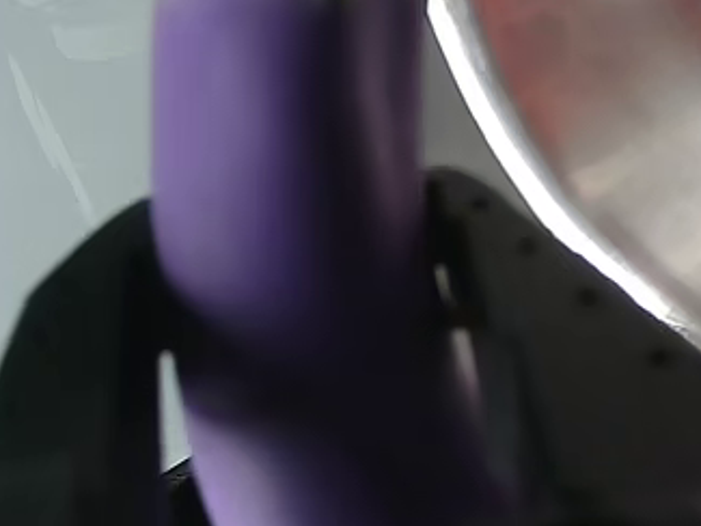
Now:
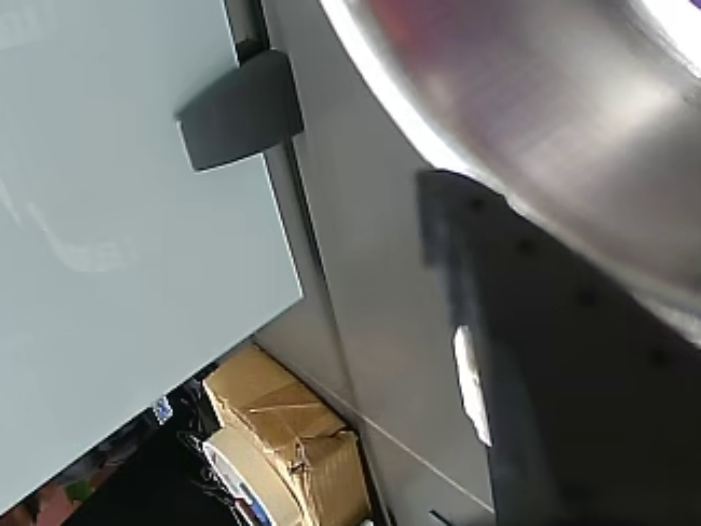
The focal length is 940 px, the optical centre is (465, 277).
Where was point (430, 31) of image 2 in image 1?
[556, 95]
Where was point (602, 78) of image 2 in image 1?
out of view
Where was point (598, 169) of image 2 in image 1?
out of view
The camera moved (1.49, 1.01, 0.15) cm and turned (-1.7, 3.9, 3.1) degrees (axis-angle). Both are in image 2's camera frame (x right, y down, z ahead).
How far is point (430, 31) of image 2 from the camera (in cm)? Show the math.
Same point in image 1: (556, 95)
Lens distortion: too large to triangulate
Depth by eye ≈ 26.2 cm
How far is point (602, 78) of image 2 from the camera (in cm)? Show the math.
Same point in image 1: out of view, so can't triangulate
Depth by eye ≈ 27.7 cm
